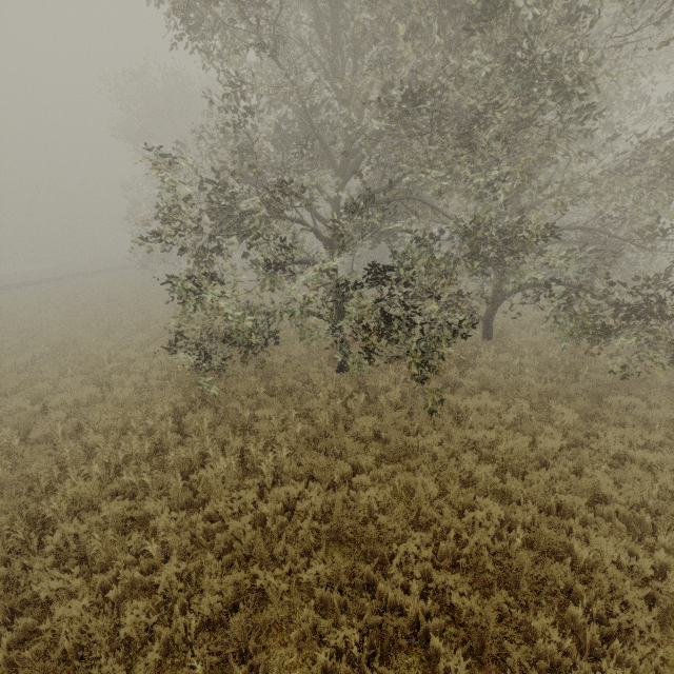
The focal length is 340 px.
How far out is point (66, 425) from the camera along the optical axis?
8867mm

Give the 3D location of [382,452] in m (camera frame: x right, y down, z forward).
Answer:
(1.04, 2.61, 7.64)

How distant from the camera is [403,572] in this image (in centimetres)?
521

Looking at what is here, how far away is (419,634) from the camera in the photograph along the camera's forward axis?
4348 mm

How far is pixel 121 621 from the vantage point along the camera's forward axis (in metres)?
4.40

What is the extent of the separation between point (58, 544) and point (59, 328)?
1664 cm

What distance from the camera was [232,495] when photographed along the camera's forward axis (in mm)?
6434

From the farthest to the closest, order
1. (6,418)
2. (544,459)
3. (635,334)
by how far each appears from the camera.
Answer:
(6,418)
(635,334)
(544,459)

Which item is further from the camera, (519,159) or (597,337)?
(597,337)

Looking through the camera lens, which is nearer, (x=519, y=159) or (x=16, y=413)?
(x=519, y=159)

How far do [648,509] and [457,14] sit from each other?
10.0 m

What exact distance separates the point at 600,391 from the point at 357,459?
7971 millimetres

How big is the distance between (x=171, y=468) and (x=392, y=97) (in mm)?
9574

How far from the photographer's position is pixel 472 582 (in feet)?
16.9

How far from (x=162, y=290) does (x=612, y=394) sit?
29.4 metres

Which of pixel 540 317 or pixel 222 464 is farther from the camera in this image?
pixel 540 317

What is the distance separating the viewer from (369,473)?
7469 mm

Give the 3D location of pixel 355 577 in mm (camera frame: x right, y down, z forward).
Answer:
(274, 3581, 5016)

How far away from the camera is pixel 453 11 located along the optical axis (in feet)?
21.2

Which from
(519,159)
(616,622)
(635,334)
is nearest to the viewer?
(616,622)

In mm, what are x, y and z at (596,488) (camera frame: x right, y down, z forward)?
(5055, 2943, 6562)

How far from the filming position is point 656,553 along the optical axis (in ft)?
17.1
